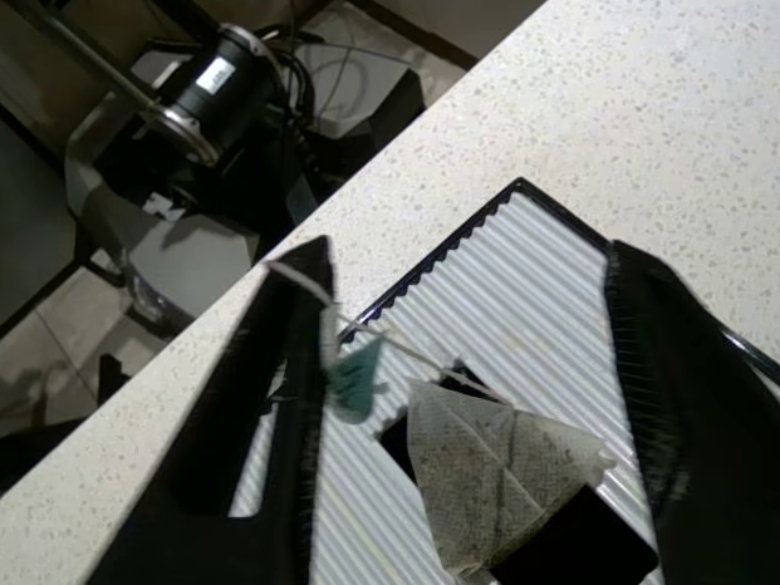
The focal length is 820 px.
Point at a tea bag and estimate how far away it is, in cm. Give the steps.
Pixel: (503, 463)
Endpoints: (461, 579), (517, 411)
Apparent size = √((517 − 461)² + (579 − 411)²) = 177 px
Physical size ≈ 4.2 cm
Depth = focal length × physical size / apparent size = 820 × 4.2 / 177 = 19.5 cm
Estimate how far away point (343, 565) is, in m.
0.196
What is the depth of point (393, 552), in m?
0.194
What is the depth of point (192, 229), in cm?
136.8
